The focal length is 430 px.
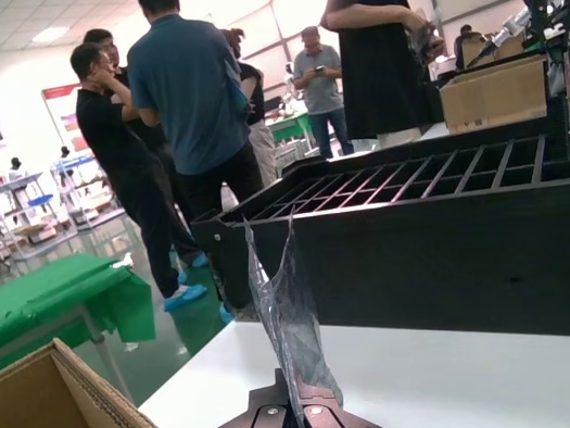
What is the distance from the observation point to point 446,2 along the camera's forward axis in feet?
23.93

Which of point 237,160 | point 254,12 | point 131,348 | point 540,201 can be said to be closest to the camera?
point 540,201

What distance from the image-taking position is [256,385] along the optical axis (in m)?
0.49

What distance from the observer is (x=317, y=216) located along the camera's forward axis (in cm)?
49.6

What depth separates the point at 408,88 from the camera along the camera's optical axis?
5.460 feet

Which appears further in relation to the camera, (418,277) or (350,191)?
(350,191)

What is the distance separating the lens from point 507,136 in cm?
65.1

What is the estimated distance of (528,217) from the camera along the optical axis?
1.277 feet

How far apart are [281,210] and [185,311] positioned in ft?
6.73

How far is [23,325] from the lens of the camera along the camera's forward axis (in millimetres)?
986

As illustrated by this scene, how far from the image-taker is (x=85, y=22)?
7334 mm

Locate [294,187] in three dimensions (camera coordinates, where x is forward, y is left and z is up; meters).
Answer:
(0.804, -0.017, 0.049)

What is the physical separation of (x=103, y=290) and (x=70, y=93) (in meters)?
7.47

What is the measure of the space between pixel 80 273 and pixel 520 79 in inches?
52.99

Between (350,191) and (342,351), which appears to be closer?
(342,351)

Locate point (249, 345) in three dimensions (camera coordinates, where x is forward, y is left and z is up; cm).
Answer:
(57.3, 4.9, -17.9)

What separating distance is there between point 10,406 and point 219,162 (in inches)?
63.37

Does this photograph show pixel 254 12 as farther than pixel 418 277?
Yes

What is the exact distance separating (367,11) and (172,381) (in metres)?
1.50

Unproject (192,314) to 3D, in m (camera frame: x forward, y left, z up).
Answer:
(2.462, 0.542, -0.590)

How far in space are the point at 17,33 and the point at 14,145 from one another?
1864 millimetres

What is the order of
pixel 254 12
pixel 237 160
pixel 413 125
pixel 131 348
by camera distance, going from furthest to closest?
pixel 254 12
pixel 131 348
pixel 237 160
pixel 413 125

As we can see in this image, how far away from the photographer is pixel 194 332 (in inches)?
87.39
